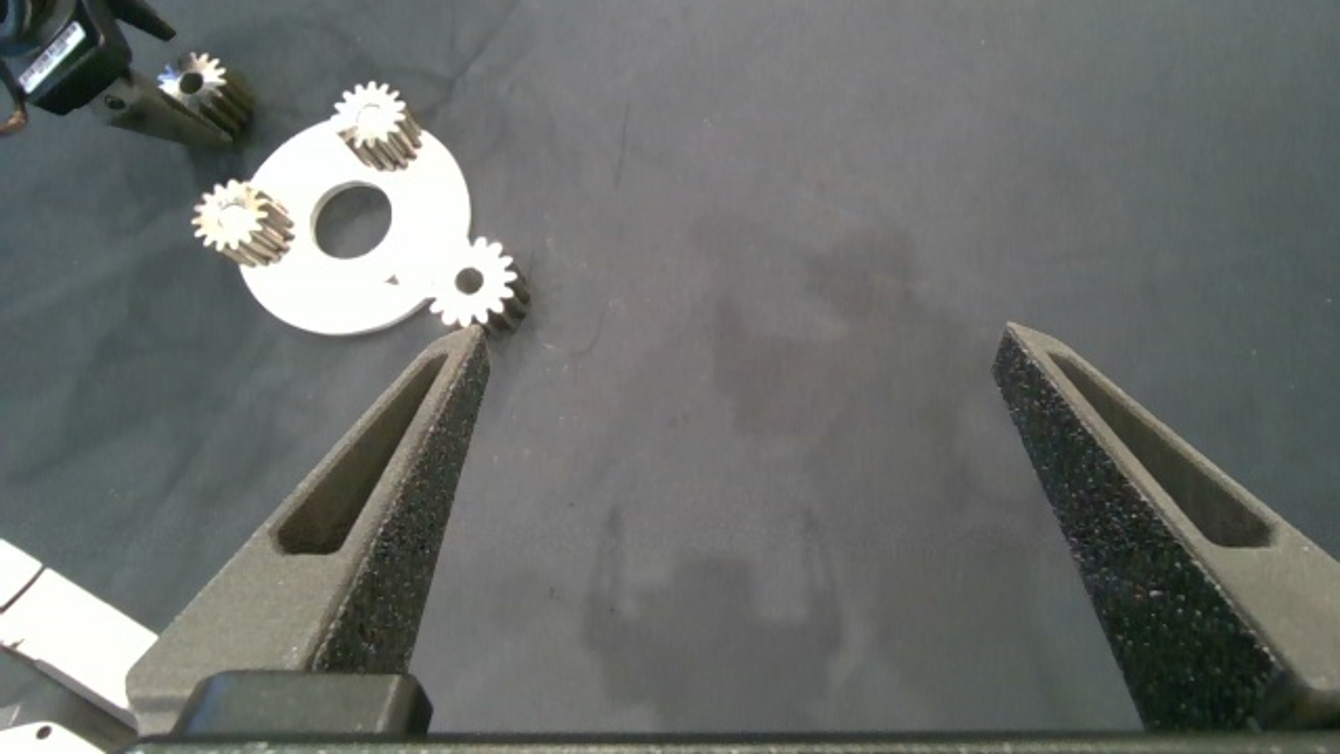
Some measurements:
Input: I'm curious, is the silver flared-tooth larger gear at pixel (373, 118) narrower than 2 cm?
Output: no
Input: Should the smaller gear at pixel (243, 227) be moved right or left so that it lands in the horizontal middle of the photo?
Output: right
